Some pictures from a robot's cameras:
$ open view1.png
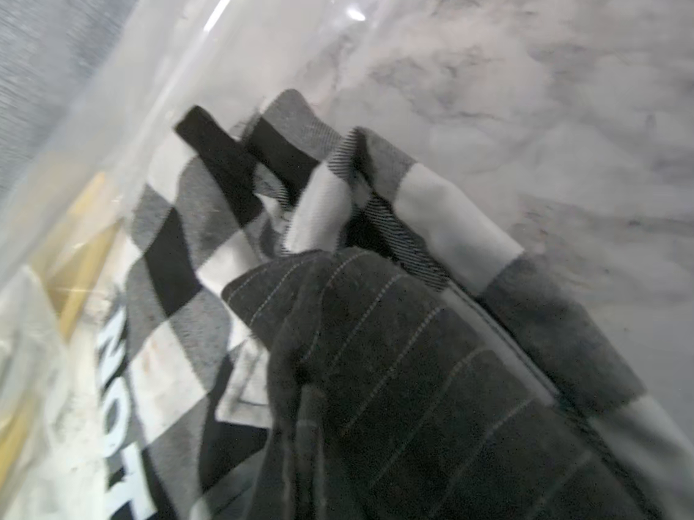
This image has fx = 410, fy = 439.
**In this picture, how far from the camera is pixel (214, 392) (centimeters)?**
Approximately 18.4 cm

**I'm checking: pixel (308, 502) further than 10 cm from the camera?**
No

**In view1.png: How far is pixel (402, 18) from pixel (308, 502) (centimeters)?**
Approximately 23.3 cm

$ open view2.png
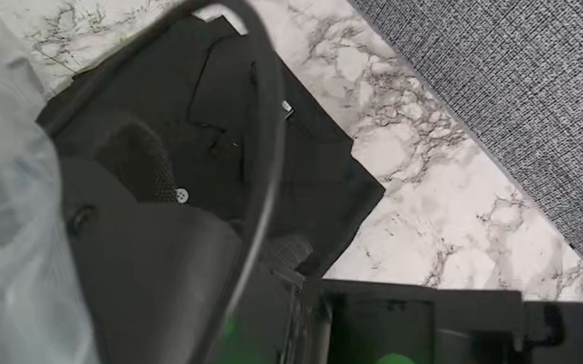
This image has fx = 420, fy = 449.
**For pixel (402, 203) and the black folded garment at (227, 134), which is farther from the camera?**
Pixel (402, 203)

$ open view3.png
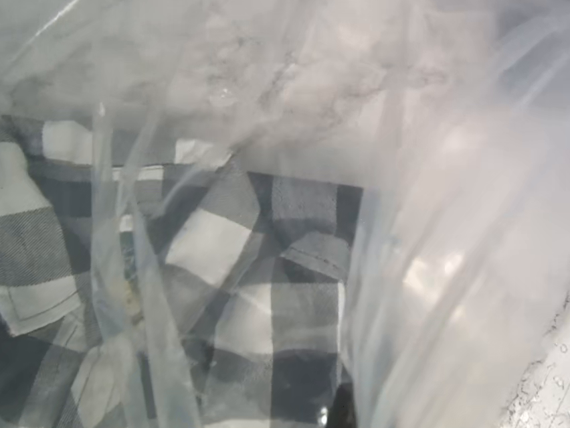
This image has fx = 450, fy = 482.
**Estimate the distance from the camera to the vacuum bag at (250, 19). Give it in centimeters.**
Approximately 30.8 cm

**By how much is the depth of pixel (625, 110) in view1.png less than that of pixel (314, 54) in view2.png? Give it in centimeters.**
34.2 cm

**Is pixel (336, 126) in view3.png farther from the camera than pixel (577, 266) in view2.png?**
No

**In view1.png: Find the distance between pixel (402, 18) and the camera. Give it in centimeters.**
Approximately 23.1 cm

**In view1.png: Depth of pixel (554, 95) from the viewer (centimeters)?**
Approximately 17.8 cm

